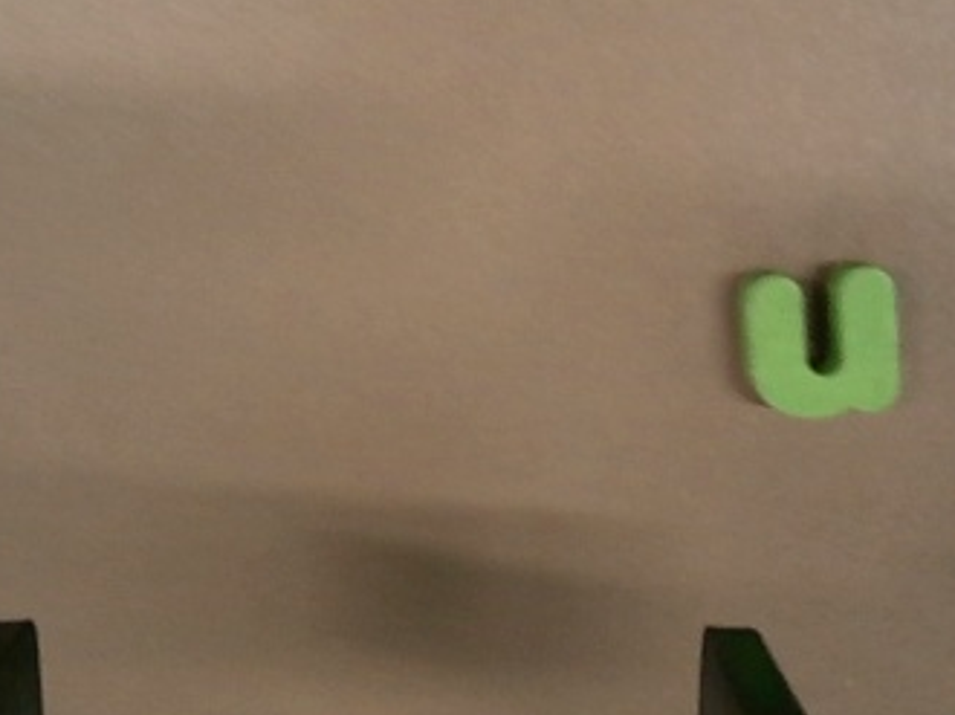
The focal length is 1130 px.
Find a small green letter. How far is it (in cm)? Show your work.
Pixel: (858, 377)
Edge pixels: (745, 349), (898, 335)
Size in the image = sqrt((898 - 745)^2 + (349 - 335)^2) = 154 px
Physical size: about 2.5 cm
Depth = focal length * physical size / size in the image = 1130 * 2.5 / 154 = 18.3 cm
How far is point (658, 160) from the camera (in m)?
0.186
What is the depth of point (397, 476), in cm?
19.8
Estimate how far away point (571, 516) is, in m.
0.196
